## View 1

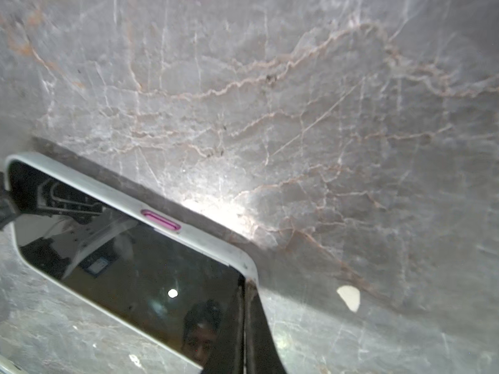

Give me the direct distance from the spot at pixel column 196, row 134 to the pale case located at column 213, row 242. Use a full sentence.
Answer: The estimated distance from the pale case located at column 213, row 242 to the spot at pixel column 196, row 134 is 0.047 m.
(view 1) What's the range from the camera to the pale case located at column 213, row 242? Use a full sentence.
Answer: Looking through the camera, the pale case located at column 213, row 242 is about 0.100 m away.
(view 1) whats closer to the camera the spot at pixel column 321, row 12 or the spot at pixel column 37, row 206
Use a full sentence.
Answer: When the spot at pixel column 321, row 12 and the spot at pixel column 37, row 206 are compared by distance to the camera, the closer is the spot at pixel column 321, row 12.
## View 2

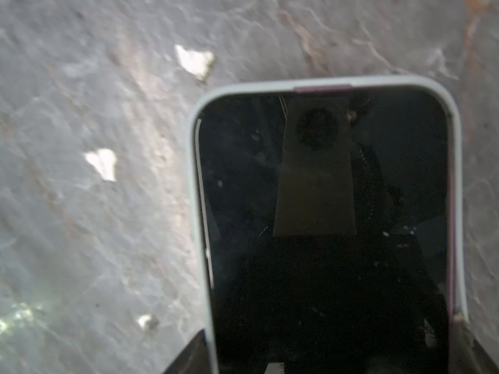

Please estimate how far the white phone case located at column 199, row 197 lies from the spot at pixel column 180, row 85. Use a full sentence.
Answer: Between the white phone case located at column 199, row 197 and the spot at pixel column 180, row 85, the distance is 0.032 m.
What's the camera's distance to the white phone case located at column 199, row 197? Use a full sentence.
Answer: The white phone case located at column 199, row 197 sits 0.096 m from the camera.
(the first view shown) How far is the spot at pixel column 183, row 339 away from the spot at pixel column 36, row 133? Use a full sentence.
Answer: The spot at pixel column 183, row 339 and the spot at pixel column 36, row 133 are 0.138 m apart.
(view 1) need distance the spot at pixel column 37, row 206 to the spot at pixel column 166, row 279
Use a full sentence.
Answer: The spot at pixel column 166, row 279 lies at a distance from the spot at pixel column 37, row 206 of about 0.087 m.
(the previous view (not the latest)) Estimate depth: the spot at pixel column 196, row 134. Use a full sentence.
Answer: Looking through the camera, the spot at pixel column 196, row 134 is about 0.091 m away.
